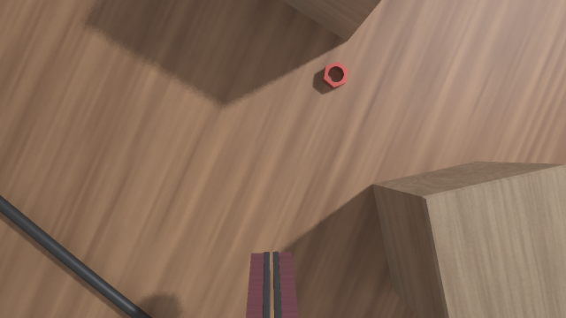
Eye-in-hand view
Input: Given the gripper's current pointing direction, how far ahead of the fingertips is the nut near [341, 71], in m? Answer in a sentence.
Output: The fingertips would come level with the nut near [341, 71] after a forward move of 0.061 m.
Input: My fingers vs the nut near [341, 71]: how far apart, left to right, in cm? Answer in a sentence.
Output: Relative to the jaws, the side-to-side position of the nut near [341, 71] is 3.1 cm to the right.
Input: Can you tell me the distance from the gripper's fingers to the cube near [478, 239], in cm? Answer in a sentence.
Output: The cube near [478, 239] is located 6.5 cm from the end effector's fingertips.
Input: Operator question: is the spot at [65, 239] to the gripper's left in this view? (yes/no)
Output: yes
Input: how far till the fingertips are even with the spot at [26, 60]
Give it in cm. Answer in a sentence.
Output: The forward offset of the spot at [26, 60] from the gripper's fingertips along the approach axis is 6.0 cm.
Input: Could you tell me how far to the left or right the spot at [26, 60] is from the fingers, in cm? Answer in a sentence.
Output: Seen from the wrist camera, the spot at [26, 60] is offset from the fingertips by 9.9 cm to the left.
